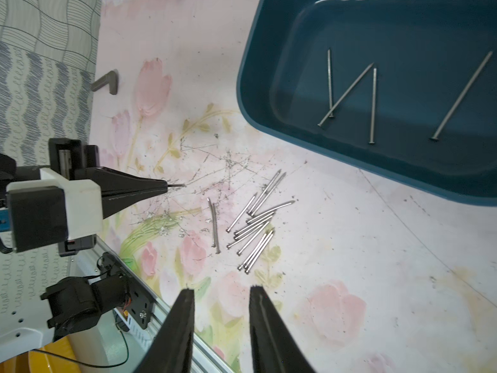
the thin nail at (459, 99) lateral offset - Right 20.2 cm
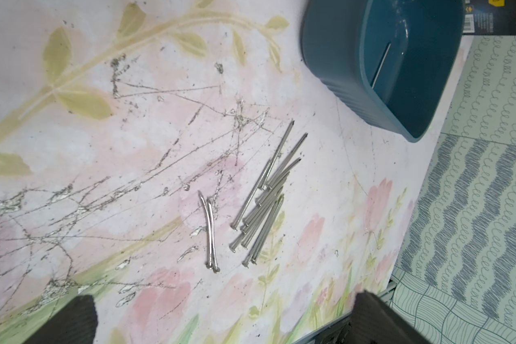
the teal storage box at (384, 15) lateral offset - Right 20.1 cm
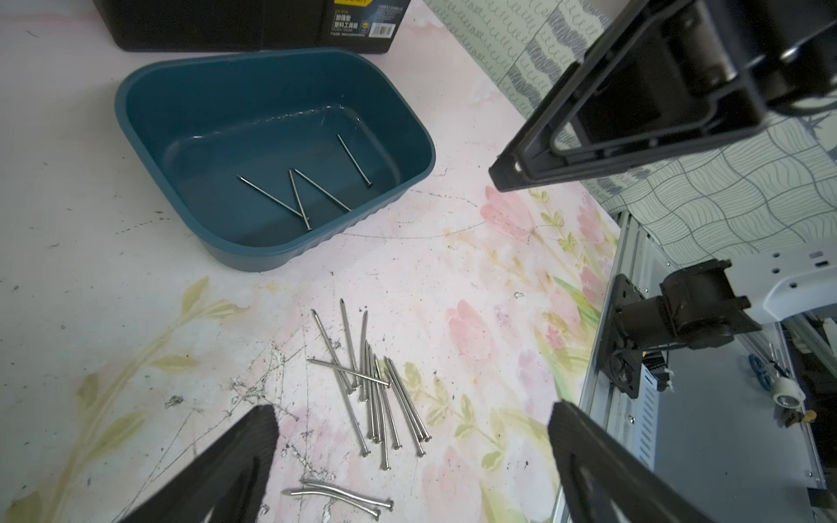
the nail at (338, 135) lateral offset - Left 8.8 cm
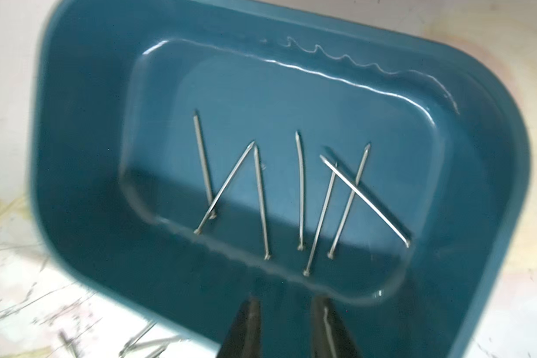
the nail at (326, 161) lateral offset - Right 2.7 cm
